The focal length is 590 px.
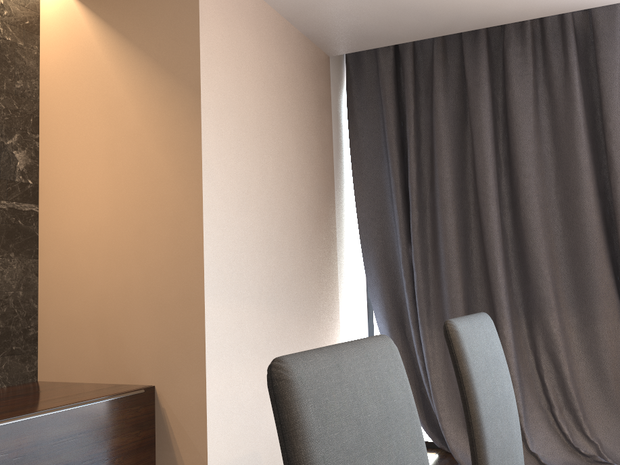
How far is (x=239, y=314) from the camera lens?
2619 mm

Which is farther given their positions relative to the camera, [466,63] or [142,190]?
[466,63]

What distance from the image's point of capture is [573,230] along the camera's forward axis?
3288 mm

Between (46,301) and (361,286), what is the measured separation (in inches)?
74.1

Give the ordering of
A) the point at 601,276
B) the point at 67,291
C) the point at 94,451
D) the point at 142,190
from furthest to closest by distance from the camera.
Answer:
the point at 601,276 > the point at 67,291 > the point at 142,190 > the point at 94,451

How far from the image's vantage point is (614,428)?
314 centimetres

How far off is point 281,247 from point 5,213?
1229mm

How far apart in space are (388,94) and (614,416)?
234cm

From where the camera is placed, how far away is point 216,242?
251 centimetres

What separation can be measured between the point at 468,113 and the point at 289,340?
1.81m

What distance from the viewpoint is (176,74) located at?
256 cm

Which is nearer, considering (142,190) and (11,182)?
(142,190)

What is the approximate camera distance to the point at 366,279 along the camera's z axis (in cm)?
404

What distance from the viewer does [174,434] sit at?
2.43m

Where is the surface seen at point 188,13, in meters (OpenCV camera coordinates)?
(-0.50, -0.91, 2.55)

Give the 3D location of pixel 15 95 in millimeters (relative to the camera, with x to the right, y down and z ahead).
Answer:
(-1334, -626, 2886)

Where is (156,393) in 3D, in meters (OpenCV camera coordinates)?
(-0.62, 0.66, 2.50)

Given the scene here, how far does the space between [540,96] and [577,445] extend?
2.01 metres

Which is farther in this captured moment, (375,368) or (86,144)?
(86,144)

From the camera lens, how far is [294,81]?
10.7 feet

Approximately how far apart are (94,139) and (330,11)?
1352mm

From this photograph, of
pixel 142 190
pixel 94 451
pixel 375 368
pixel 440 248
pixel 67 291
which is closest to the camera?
pixel 375 368

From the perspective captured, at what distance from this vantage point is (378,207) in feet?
12.8
